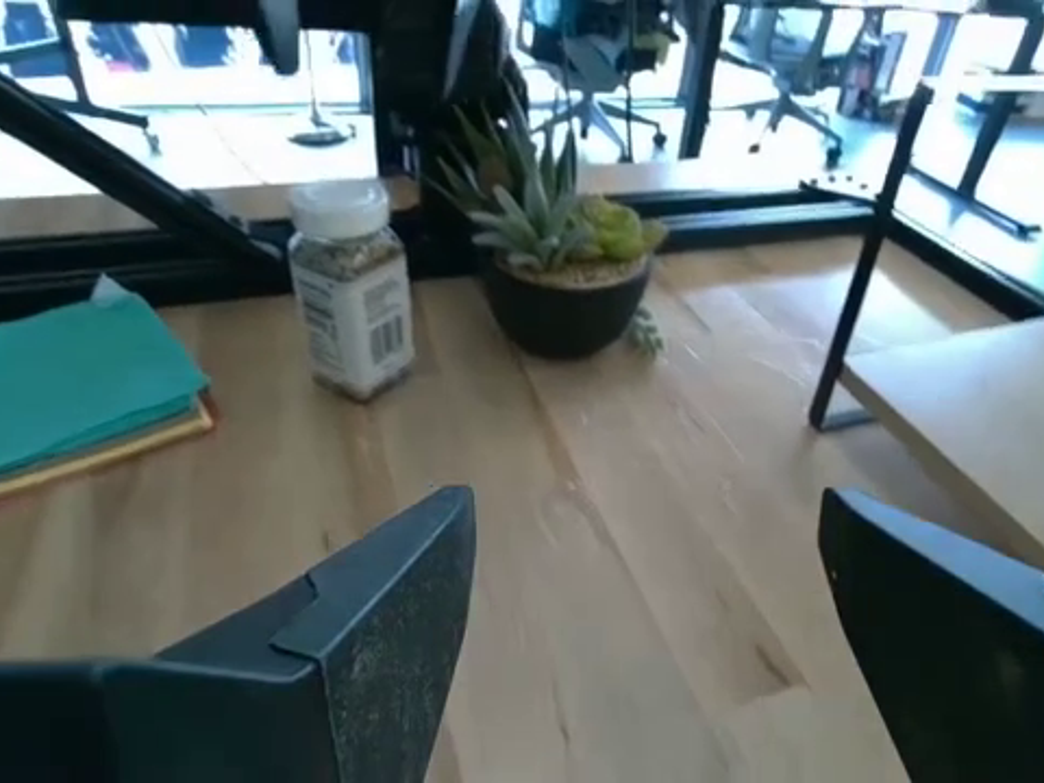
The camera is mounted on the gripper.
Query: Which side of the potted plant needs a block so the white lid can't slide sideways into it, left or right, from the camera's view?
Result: Left.
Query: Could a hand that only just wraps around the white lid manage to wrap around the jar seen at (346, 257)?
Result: No.
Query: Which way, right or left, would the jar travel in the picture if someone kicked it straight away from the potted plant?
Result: Left.
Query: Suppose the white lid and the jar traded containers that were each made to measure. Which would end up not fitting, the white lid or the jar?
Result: The jar.
